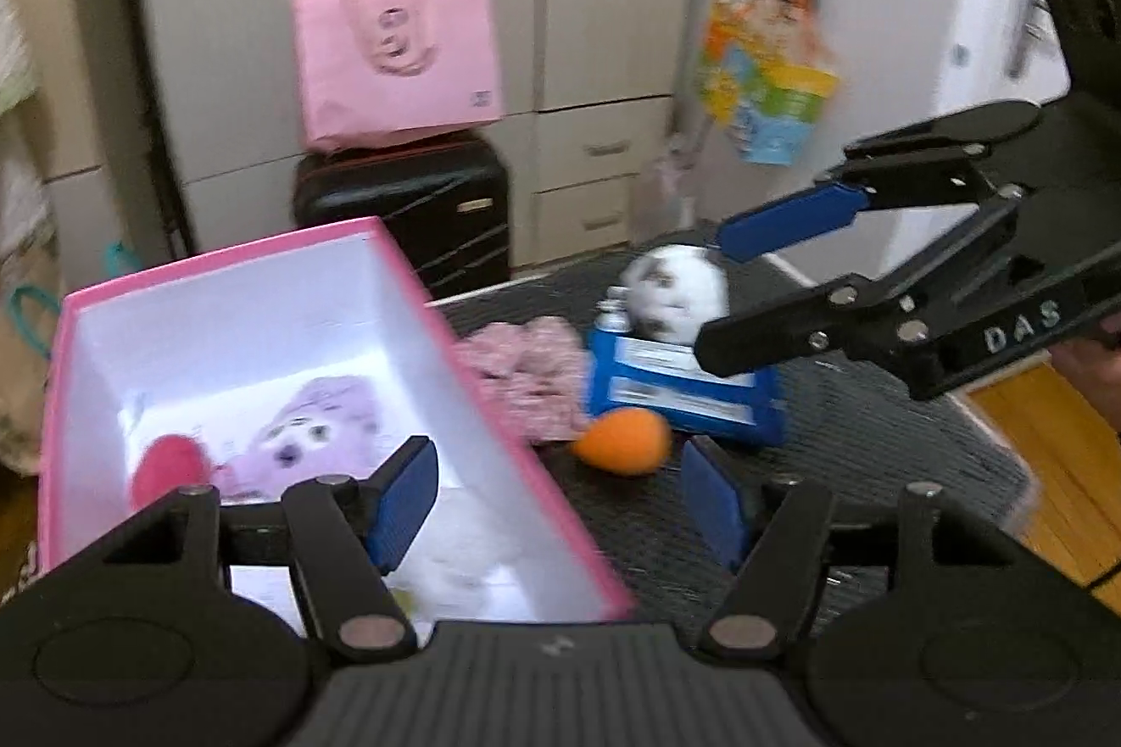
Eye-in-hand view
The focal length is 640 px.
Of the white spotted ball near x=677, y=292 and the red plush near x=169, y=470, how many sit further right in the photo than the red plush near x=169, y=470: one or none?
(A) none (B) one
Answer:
(B) one
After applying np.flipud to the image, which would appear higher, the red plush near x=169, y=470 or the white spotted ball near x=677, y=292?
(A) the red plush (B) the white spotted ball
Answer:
(A) the red plush
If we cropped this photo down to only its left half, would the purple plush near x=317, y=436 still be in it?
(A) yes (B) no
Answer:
(A) yes
